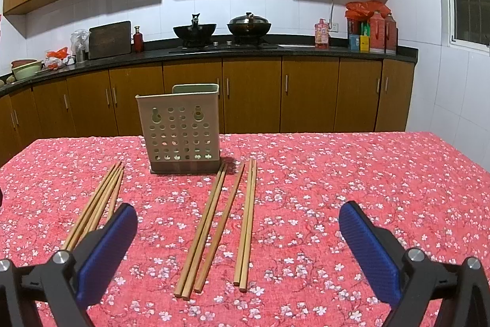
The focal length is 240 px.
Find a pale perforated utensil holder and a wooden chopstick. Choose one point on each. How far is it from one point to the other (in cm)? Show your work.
Pale perforated utensil holder: at (180, 123), depth ≈ 37.6 cm
Wooden chopstick: at (215, 242), depth ≈ 26.7 cm
Gap in the image plane ≈ 16.0 cm
Depth gap = 37.6 - 26.7 = 10.9 cm
Distance = √(gap in the image plane² + depth gap²) = √(16.0² + 10.9²) = 19.4 cm
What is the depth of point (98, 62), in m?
1.50
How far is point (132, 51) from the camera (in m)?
1.83
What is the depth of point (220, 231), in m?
0.28
